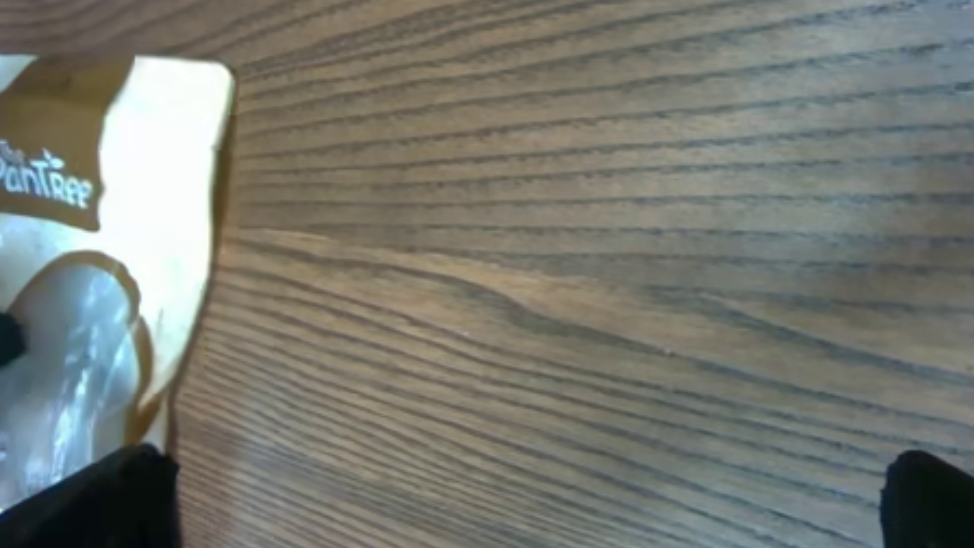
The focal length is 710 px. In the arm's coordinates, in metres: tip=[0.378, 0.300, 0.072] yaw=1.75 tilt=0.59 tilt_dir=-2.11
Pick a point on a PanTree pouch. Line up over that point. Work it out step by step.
PanTree pouch: at (77, 188)
Where the gripper would land: (699, 356)
Error right in the picture ≈ -0.215 m
Error up in the picture ≈ 0.039 m
Picture right, in the arm's axes = (cos(yaw), sin(yaw)) = (cos(1.75), sin(1.75)) = (-0.178, 0.984)
Picture up, in the arm's axes = (-sin(yaw), cos(yaw)) = (-0.984, -0.178)
Move = error right * picture right + error up * picture up = -0.215 * (-0.178, 0.984) + 0.039 * (-0.984, -0.178) = (0.000, -0.219) m
New position = tip + move = (0.378, 0.300) + (0.000, -0.219) = (0.378, 0.081) m
Distance to move = sqrt(0.000^2 + (-0.219)^2) = 0.219 m
Lined up already (within 0.02 m)? 0.219 >= 0.02, so no
